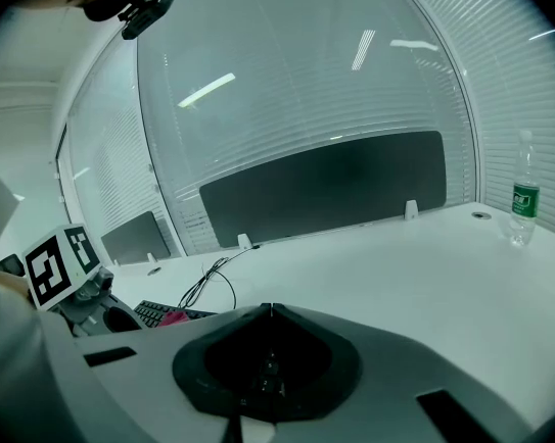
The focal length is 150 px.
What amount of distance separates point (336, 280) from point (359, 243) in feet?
0.47

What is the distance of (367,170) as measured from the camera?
0.39 metres

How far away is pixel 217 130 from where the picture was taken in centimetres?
46.4

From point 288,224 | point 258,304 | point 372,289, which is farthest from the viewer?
point 288,224

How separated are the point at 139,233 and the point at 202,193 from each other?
19.42 inches

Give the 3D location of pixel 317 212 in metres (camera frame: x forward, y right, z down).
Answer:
(0.448, 0.118, -0.026)

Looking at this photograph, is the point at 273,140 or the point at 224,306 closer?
the point at 224,306

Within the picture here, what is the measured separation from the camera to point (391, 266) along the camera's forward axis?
24.3 cm

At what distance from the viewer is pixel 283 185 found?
0.44m

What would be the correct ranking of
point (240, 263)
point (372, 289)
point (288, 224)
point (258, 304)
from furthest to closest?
point (288, 224)
point (240, 263)
point (258, 304)
point (372, 289)

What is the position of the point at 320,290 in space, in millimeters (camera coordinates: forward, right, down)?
(249, 75, 119)

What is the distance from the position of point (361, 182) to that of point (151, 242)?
35.54 inches

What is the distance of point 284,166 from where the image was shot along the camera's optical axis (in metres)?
0.42

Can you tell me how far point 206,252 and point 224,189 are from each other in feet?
0.99

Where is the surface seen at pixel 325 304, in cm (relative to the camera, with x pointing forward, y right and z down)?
(21.5, 7.5, 12.8)

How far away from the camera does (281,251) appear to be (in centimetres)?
43.7

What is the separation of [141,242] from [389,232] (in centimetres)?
105.1

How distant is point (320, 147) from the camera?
1.283 feet

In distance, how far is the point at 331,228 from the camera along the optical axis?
0.46 meters

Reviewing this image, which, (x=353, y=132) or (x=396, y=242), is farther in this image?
(x=353, y=132)

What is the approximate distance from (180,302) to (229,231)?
27.8cm

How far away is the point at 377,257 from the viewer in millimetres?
283

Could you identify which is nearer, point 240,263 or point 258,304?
point 258,304
